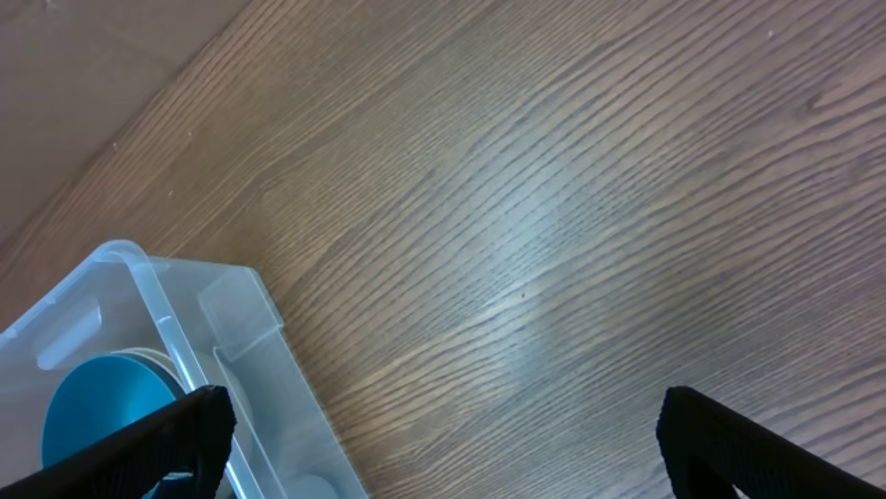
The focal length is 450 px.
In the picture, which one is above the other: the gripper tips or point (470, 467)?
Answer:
the gripper tips
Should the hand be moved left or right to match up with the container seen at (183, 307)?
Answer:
left
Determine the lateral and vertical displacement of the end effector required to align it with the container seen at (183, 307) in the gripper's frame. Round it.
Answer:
19 cm to the left and 11 cm down
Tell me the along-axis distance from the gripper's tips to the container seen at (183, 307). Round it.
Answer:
21 cm
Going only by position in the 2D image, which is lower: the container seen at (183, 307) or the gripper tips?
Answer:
the gripper tips
